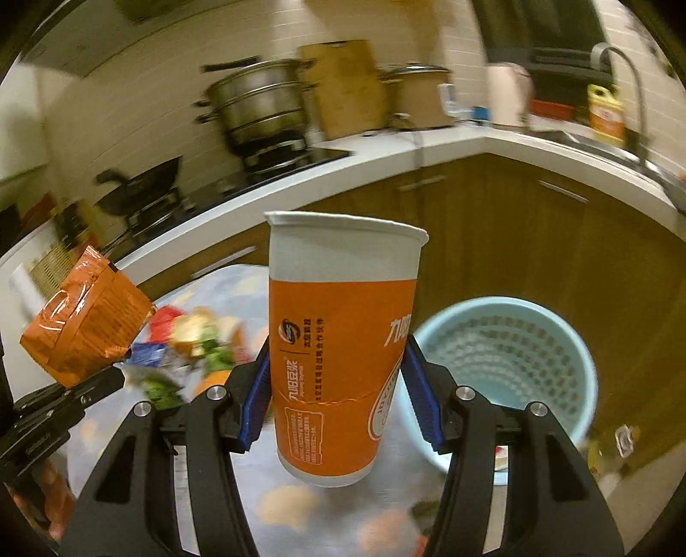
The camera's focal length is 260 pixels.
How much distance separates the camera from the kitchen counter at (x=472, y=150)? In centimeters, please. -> That's 59.6 cm.
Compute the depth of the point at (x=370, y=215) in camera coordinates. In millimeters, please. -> 595 mm.
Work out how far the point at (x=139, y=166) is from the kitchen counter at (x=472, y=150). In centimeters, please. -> Looks like 115.6 cm.
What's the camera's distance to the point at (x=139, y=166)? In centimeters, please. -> Its depth is about 73.0 cm.
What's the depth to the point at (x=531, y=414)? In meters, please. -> Around 0.061 m.
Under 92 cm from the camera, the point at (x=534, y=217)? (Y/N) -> Y
